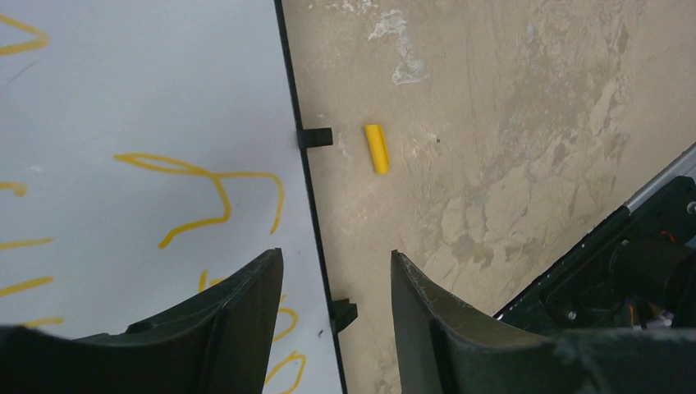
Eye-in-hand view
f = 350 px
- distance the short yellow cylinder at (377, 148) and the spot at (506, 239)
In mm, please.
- 164 millimeters
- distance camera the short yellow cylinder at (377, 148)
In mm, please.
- 283 millimeters
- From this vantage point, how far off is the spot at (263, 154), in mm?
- 227 millimeters
